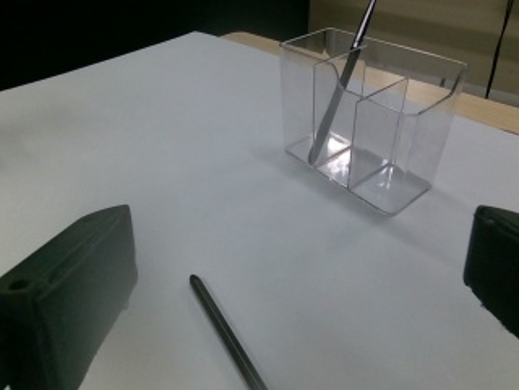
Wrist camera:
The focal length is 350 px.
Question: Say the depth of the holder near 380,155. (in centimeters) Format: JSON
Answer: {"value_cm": 24.3}

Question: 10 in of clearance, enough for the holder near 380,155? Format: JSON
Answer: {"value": true}

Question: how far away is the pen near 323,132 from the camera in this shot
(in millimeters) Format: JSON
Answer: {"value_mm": 279}

